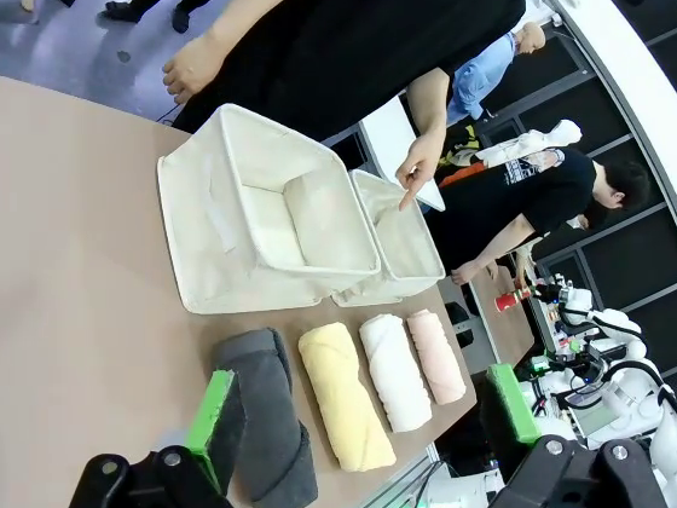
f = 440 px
**Question:** Tell me the distance from the viewpoint to the spot at pixel (279,465).
A) 0.290 m B) 0.421 m
**Answer:** B

**Question:** Looking at this photo, is the spot at pixel (538,399) farther from the camera than the spot at pixel (628,304)?
A) Yes B) No
**Answer:** B

**Question:** am i right that the grey towel at (265,410) is further from camera than the spot at pixel (255,304)
A) Yes B) No
**Answer:** B

**Question:** Distance from camera to the spot at pixel (38,134): does it exceed 0.2 m?
A) No B) Yes
**Answer:** B

**Question:** What distance is the spot at pixel (187,224) from the camera at?
A) 0.510 m B) 1.068 m
**Answer:** A

